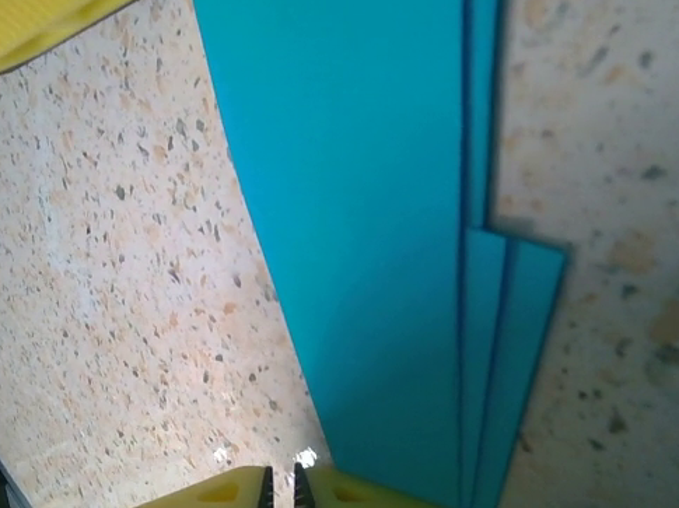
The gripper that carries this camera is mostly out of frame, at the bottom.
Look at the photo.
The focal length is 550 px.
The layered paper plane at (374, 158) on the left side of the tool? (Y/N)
N

